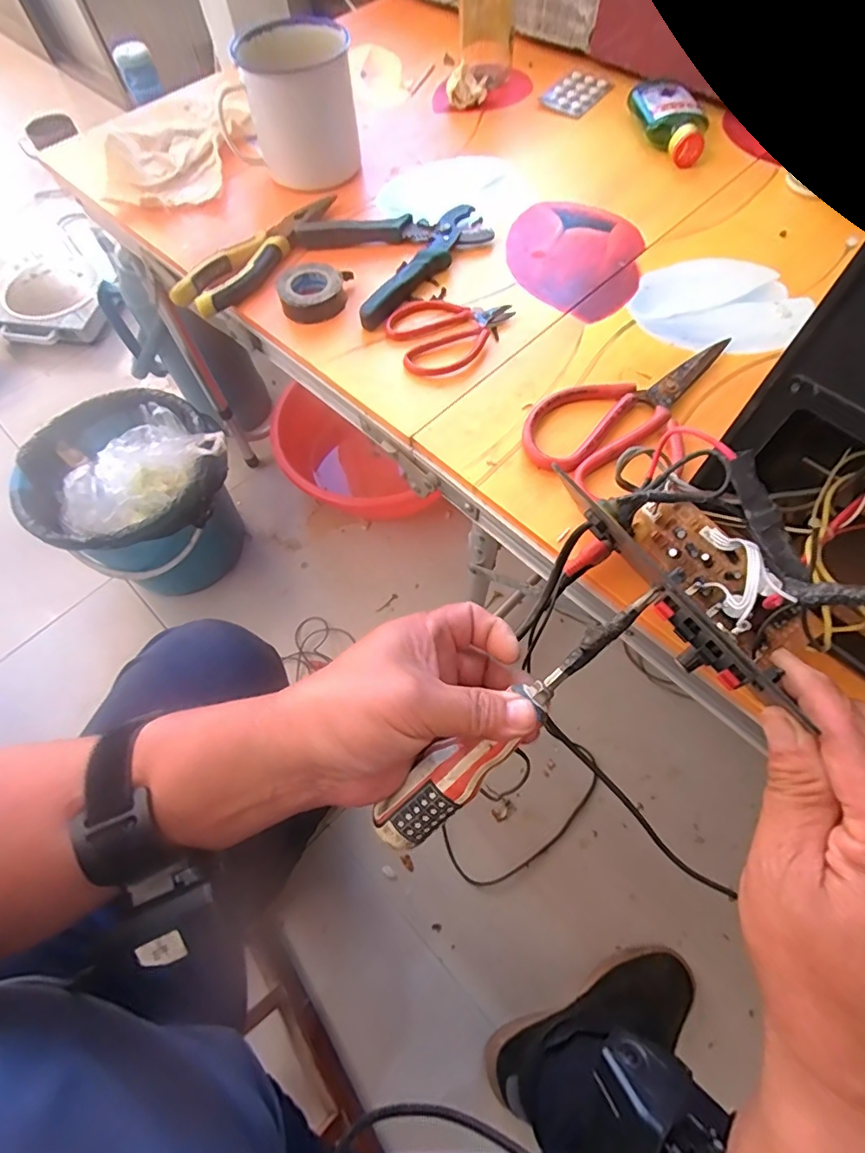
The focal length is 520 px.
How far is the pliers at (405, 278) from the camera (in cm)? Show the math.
Edges: (363, 326), (491, 229)
True size parallel to the image plane ≈ 14.4 cm
Size in the image = √((491 - 363)² + (326 - 229)²) = 161 px
Distance = focal length · true size / size in the image = 520 · 14.4 / 161 = 46.5 cm
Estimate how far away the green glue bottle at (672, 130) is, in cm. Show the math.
Edges: (640, 83), (697, 162)
True size parallel to the image plane ≈ 10.0 cm
Size in the image = √((697 - 640)² + (162 - 83)²) = 97 px
Distance = focal length · true size / size in the image = 520 · 10.0 / 97 = 53.6 cm
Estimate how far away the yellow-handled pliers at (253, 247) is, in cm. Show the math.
Edges: (168, 290), (335, 200)
True size parallel to the image plane ≈ 17.0 cm
Size in the image = √((335 - 168)² + (290 - 200)²) = 190 px
Distance = focal length · true size / size in the image = 520 · 17.0 / 190 = 46.5 cm
